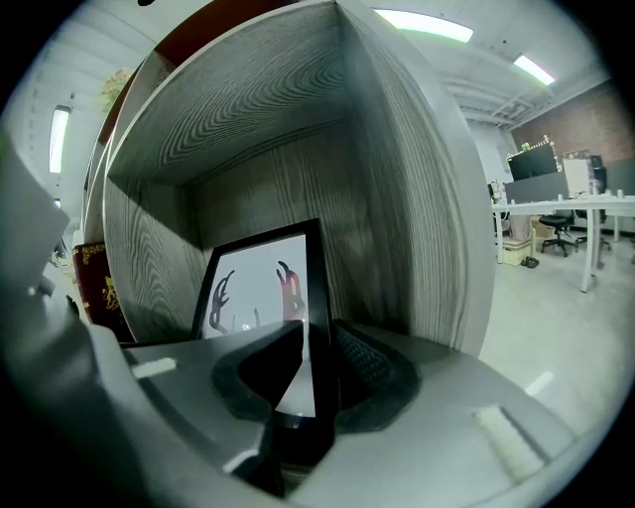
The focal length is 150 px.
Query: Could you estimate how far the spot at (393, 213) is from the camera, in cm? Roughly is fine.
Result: It's roughly 8 centimeters from the lens.
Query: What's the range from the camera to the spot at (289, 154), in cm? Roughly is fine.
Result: That's 16 centimeters.
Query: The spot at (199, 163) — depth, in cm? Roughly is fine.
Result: Looks like 14 centimeters.
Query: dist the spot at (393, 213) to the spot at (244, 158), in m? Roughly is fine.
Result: 0.19 meters
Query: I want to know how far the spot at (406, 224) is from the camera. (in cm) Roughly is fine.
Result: It's roughly 7 centimeters from the lens.
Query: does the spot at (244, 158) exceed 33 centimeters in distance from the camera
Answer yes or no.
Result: No.
